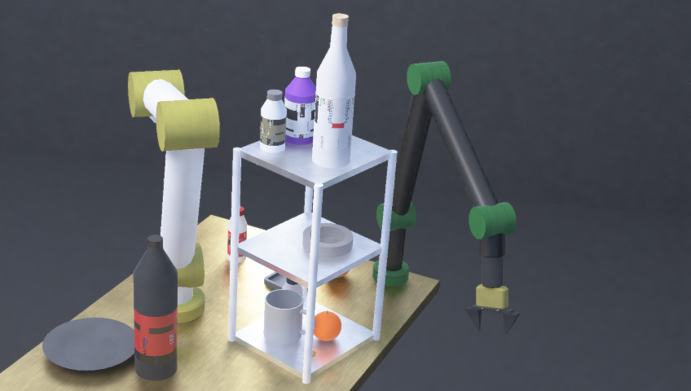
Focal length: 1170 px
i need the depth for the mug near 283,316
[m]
2.51 m

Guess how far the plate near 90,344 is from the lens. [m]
2.51 m

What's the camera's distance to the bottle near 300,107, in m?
2.37 m

